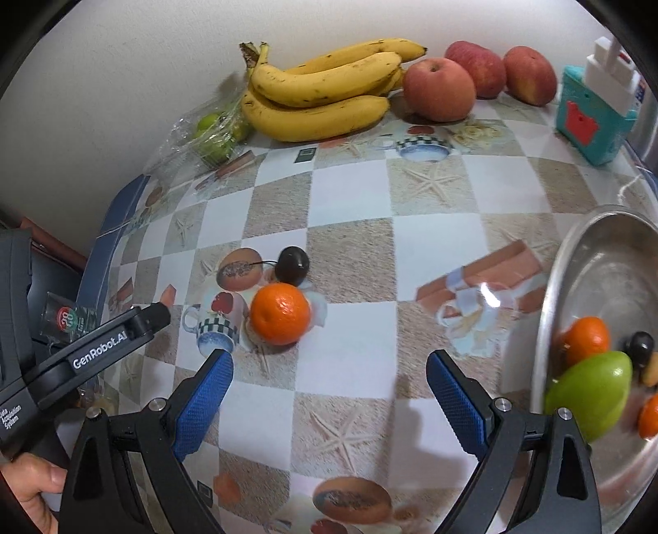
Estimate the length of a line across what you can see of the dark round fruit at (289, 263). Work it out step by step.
Actual size ≈ 2.3 cm
Edges: (278, 259), (308, 271)
Size in pixels = √((308 - 278)² + (271 - 259)²) = 32 px
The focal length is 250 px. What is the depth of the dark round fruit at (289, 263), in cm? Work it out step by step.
Depth = focal length · actual size / size in pixels = 250 · 2.3 / 32 = 18.0 cm
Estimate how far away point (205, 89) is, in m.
0.285
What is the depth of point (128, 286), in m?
0.279
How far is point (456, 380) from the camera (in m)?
0.083
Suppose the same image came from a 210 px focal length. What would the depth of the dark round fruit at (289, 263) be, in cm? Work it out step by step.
Depth = focal length · actual size / size in pixels = 210 · 2.3 / 32 = 15.1 cm
